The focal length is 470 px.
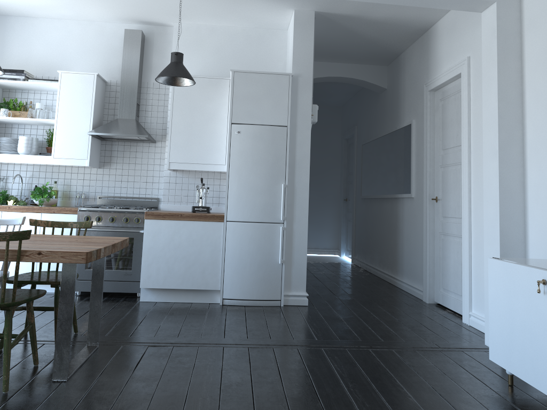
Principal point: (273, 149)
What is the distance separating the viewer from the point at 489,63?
373 centimetres

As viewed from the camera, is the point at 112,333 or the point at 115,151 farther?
the point at 115,151

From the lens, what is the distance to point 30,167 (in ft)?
17.8

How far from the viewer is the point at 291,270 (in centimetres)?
478

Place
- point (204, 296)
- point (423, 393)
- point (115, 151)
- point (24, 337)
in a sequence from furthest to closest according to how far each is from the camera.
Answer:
point (115, 151)
point (204, 296)
point (24, 337)
point (423, 393)

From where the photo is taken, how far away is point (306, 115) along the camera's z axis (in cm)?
496

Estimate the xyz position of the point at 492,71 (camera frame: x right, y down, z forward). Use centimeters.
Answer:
(171, -61, 368)

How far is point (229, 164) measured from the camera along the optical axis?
193 inches

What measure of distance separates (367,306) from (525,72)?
8.89ft

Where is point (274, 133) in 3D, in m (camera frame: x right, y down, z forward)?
(0.01, -0.16, 4.83)

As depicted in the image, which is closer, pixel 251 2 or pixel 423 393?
pixel 423 393

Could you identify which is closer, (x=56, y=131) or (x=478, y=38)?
(x=478, y=38)

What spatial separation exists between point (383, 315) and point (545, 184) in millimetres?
1964

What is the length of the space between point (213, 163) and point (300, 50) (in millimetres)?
1535

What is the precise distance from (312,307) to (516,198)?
221 centimetres

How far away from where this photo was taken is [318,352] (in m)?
3.27

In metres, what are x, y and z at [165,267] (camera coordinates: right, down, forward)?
(-1.06, 1.17, 4.62)

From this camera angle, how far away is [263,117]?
485 cm

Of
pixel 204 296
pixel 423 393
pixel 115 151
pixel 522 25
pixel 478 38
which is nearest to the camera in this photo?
pixel 423 393

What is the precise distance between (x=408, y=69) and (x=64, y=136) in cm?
425

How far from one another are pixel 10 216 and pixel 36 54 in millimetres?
1950

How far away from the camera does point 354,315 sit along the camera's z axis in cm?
439

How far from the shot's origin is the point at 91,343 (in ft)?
10.4
